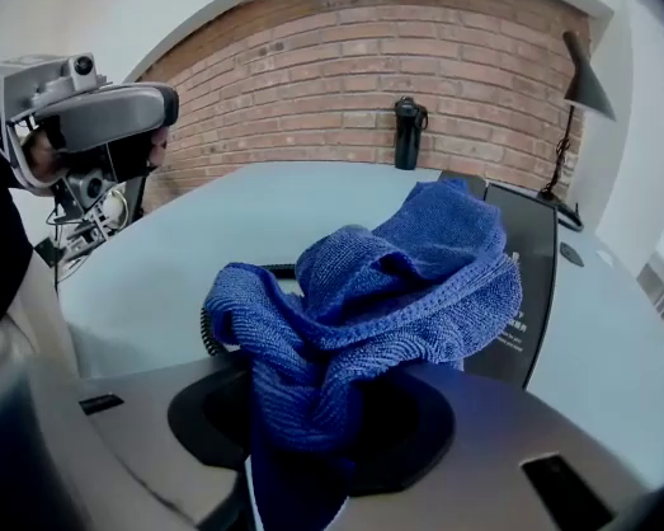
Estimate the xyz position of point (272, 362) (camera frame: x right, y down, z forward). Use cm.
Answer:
(-2.6, 4.4, 7.9)

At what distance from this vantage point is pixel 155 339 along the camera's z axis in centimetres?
15.0

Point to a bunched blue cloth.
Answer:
(372, 299)

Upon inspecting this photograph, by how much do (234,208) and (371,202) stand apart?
28.9 centimetres

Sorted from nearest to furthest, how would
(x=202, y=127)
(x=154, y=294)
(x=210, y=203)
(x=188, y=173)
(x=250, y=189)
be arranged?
1. (x=154, y=294)
2. (x=210, y=203)
3. (x=250, y=189)
4. (x=202, y=127)
5. (x=188, y=173)

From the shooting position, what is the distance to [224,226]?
31.4cm

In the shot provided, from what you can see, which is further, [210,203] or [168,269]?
[210,203]

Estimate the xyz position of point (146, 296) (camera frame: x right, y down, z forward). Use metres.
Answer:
(-0.245, 0.048, 0.190)

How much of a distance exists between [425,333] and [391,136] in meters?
0.660

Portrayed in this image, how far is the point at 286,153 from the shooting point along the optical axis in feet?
2.245

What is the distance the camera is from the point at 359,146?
592 millimetres

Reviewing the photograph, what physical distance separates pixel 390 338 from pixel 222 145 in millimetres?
1052

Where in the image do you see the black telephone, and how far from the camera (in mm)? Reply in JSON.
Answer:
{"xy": [281, 271], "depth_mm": 202}

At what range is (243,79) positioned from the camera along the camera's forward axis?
20.21 inches

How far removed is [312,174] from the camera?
52.9 cm

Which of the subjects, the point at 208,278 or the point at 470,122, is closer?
the point at 208,278

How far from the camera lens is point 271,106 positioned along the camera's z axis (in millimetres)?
571

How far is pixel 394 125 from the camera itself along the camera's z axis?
51.3 centimetres

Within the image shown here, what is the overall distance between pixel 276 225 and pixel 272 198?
13.0 centimetres
